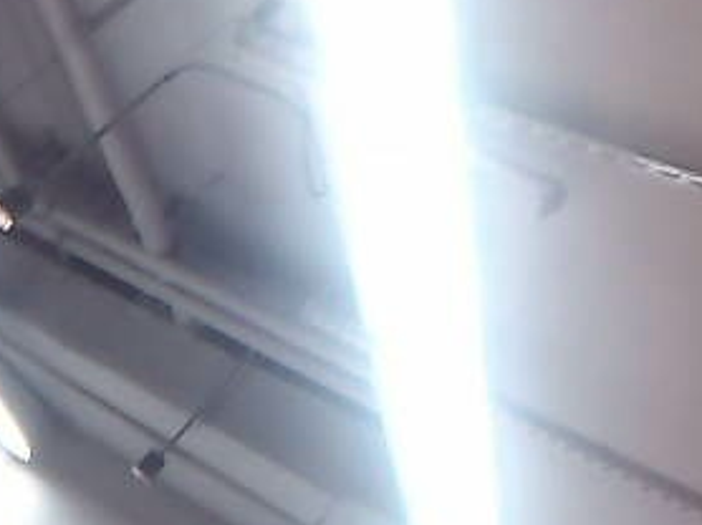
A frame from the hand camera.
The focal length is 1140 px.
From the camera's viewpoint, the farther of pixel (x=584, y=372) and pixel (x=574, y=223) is pixel (x=584, y=372).
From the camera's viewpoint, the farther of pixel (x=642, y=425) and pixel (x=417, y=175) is pixel (x=642, y=425).
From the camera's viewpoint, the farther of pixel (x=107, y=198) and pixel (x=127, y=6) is pixel (x=107, y=198).
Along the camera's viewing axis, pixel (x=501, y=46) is 6.6 feet out.
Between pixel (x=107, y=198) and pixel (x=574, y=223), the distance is 11.7 feet.
